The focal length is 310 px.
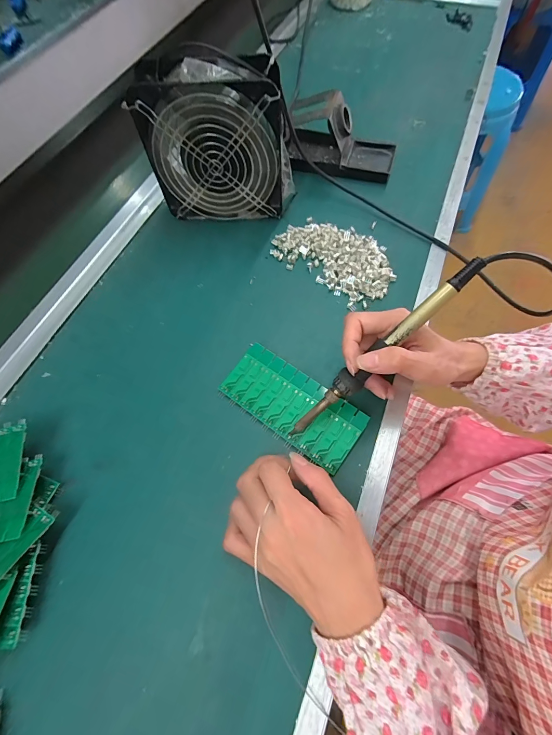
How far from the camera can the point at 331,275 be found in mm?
369

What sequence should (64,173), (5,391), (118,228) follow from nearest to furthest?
1. (5,391)
2. (118,228)
3. (64,173)

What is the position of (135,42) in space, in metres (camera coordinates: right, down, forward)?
(-0.256, -0.595, 0.567)

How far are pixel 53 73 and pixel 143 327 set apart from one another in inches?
22.75

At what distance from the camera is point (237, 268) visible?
1.272ft

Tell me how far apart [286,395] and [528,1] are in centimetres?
228.9

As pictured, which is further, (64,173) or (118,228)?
(64,173)

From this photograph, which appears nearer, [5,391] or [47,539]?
[47,539]

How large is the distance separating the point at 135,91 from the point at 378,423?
388 mm

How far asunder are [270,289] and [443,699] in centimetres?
36.9

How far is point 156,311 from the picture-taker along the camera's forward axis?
0.367 meters

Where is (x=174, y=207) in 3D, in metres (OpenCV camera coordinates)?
(-0.135, -0.213, 0.412)

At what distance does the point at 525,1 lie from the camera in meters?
1.392

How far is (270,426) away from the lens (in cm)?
29.8

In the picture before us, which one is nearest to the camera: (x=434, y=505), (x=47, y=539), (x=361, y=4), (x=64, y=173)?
(x=47, y=539)

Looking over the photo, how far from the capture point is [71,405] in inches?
12.69

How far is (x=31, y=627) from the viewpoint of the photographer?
236 mm

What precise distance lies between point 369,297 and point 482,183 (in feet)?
4.448

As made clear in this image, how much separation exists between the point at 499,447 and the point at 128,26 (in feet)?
2.984

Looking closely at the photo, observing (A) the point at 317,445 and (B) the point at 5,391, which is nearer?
(A) the point at 317,445

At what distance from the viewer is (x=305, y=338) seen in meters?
0.352

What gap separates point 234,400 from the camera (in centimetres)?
30.9

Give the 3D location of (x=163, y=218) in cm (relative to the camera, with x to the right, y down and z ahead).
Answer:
(-15.1, -20.1, 42.0)
